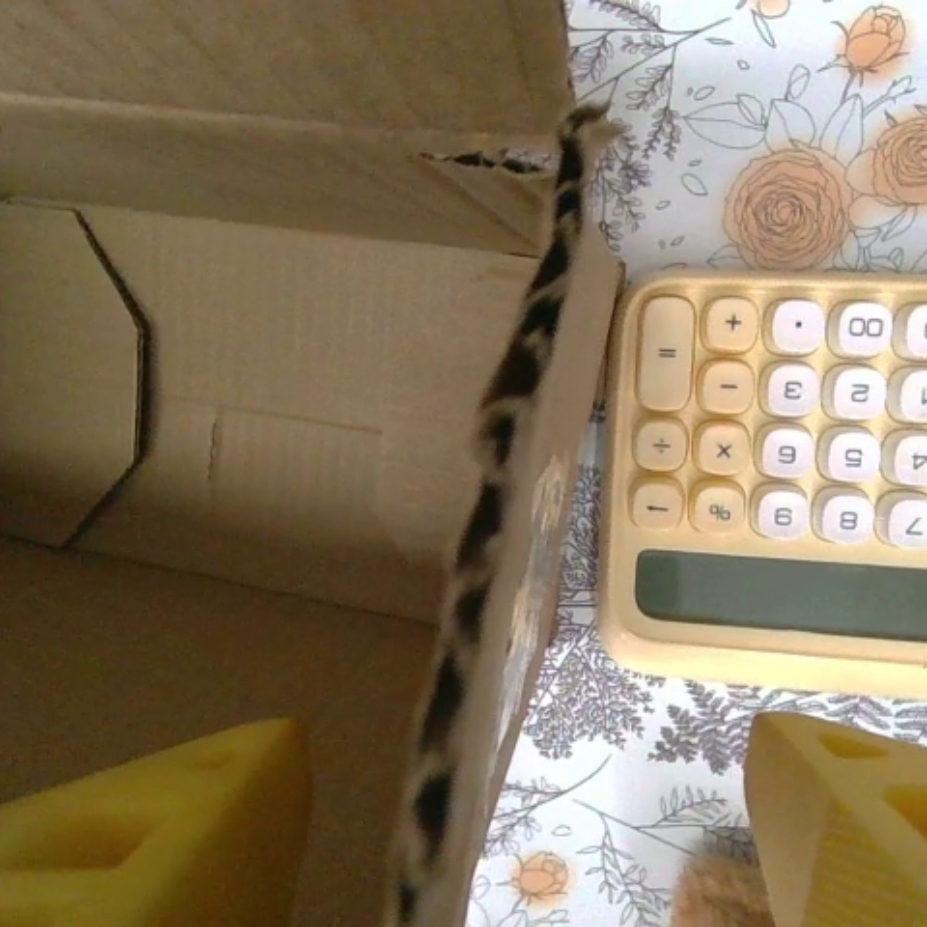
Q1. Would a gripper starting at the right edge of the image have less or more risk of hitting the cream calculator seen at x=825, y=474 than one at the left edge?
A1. more

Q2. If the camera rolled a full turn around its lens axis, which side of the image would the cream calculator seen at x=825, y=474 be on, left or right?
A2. right

